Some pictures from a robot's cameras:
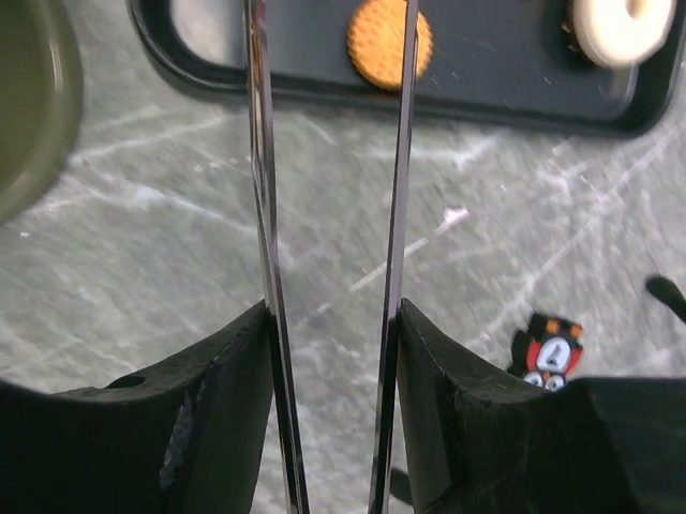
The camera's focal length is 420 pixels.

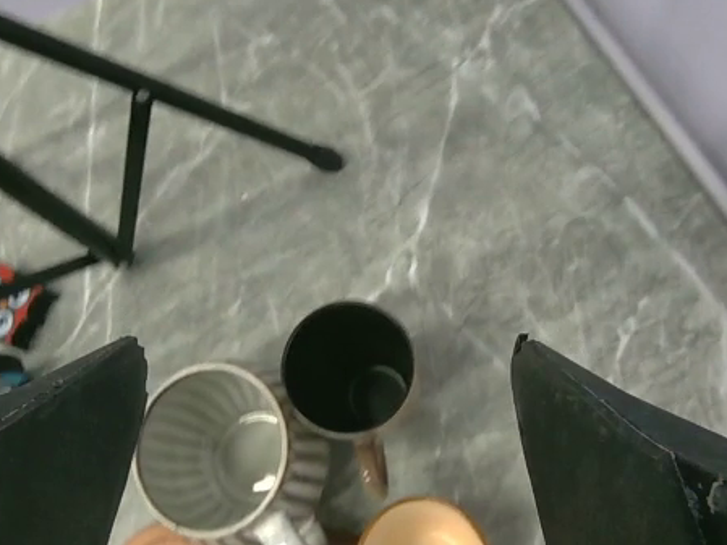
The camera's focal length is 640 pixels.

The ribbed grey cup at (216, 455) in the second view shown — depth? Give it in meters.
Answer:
I'd say 0.373 metres.
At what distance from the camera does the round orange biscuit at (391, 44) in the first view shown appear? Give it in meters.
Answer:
Somewhere near 0.234 metres.
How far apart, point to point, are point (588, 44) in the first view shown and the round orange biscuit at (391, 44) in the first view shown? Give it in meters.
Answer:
Looks like 0.133 metres.
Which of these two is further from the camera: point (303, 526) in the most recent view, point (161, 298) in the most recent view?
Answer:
It's point (161, 298) in the most recent view.
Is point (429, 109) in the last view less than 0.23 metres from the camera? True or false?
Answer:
False
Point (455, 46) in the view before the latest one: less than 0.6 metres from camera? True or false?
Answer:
True
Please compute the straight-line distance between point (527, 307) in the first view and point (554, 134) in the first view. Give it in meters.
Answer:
I get 0.130 metres.
